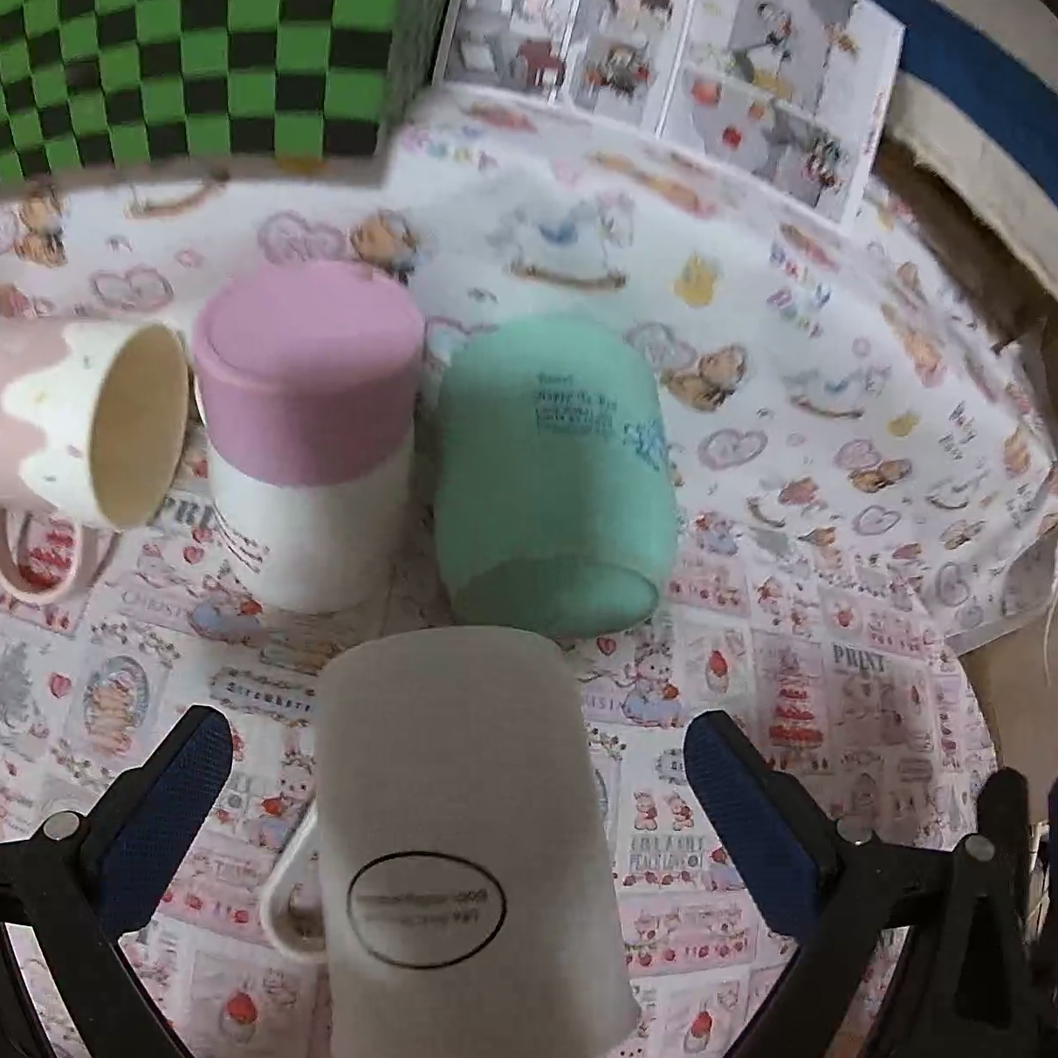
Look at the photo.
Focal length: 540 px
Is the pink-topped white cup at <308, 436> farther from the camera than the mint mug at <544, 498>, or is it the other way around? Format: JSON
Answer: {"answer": "mint mug"}
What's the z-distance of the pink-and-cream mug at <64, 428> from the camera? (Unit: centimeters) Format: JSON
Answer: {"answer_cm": 13.8}
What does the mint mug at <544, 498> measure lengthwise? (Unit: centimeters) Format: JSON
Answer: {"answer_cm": 11.8}
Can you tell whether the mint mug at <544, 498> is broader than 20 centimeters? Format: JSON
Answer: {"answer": false}
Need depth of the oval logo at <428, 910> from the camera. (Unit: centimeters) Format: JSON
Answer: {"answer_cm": 9.3}
